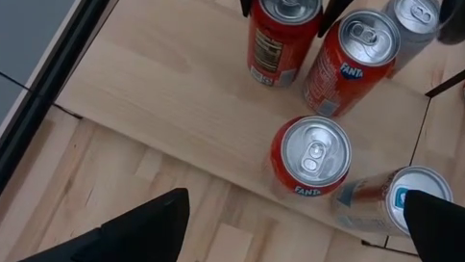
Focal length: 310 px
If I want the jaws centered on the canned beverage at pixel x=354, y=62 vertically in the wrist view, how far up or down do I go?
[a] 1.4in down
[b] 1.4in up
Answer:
b
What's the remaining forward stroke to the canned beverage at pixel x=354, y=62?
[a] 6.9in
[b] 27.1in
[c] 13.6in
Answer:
a
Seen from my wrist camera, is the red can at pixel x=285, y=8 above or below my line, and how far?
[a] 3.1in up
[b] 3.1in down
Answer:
a
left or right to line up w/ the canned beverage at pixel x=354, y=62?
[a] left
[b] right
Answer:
b
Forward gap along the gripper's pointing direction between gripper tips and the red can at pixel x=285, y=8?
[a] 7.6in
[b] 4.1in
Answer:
a
